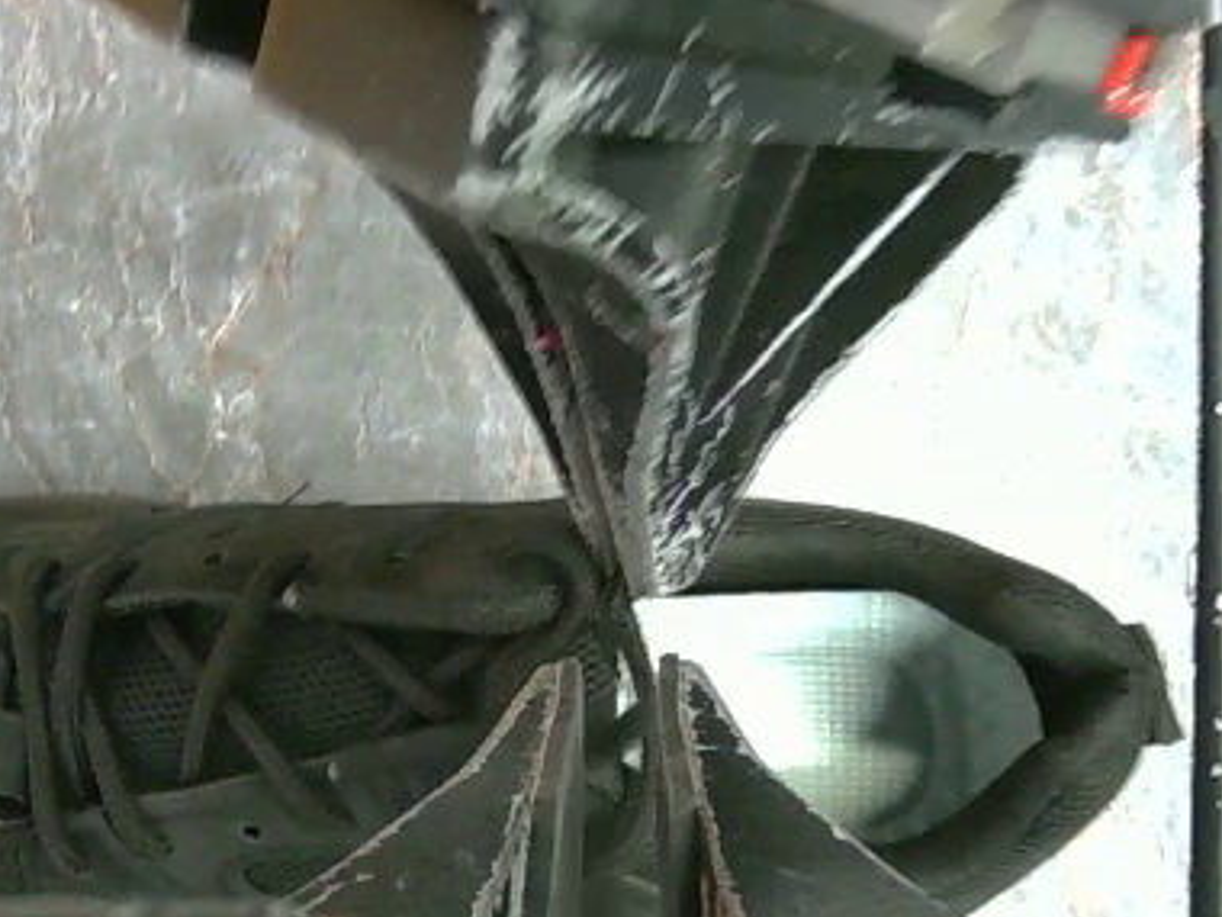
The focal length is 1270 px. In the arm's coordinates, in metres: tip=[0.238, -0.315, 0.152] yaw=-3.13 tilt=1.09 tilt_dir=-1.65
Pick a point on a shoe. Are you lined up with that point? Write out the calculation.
Shoe: at (46, 693)
Spot straight below the gripper: (520, 744)
Error right in the picture ≈ -0.080 m
Error up in the picture ≈ 0.004 m
Picture right, in the arm's axes = (cos(yaw), sin(yaw)) = (cos(-3.13), sin(-3.13)) = (-1.000, -0.012)
Picture up, in the arm's axes = (-sin(yaw), cos(yaw)) = (0.012, -1.000)
Move = error right * picture right + error up * picture up = -0.080 * (-1.000, -0.012) + 0.004 * (0.012, -1.000) = (0.080, -0.003) m
Target = tip + move = (0.238, -0.315) + (0.080, -0.003) = (0.318, -0.318) m
Distance to move = sqrt(0.080^2 + (-0.003)^2) = 0.080 m
Lined up (within 0.02 m)? 0.080 >= 0.02, so no
